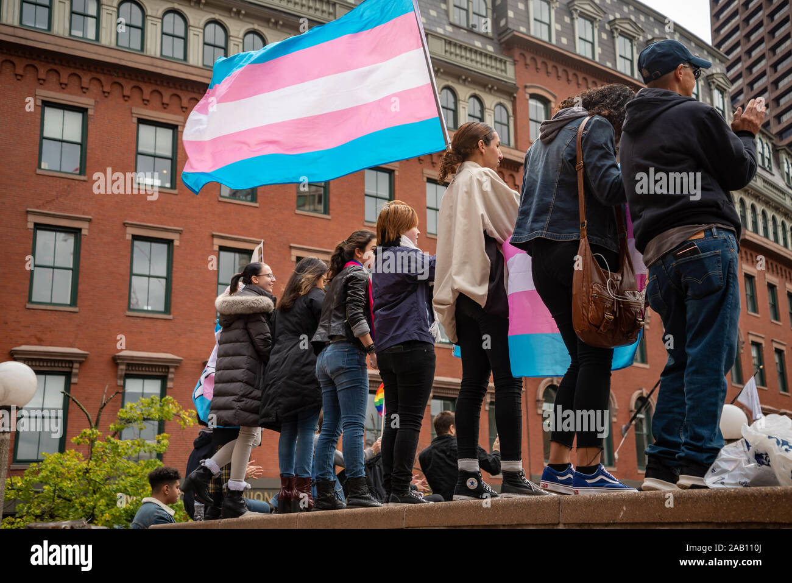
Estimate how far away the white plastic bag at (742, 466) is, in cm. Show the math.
Edge pixels: (705, 481), (777, 479)
Actual size ≈ 33.1 cm
Size in pixels = sqrt((777 - 705)^2 + (481 - 479)^2) = 72 px
Focal length ≈ 830 px
Depth = focal length * actual size / size in pixels = 830 * 33.1 / 72 = 381.6 cm
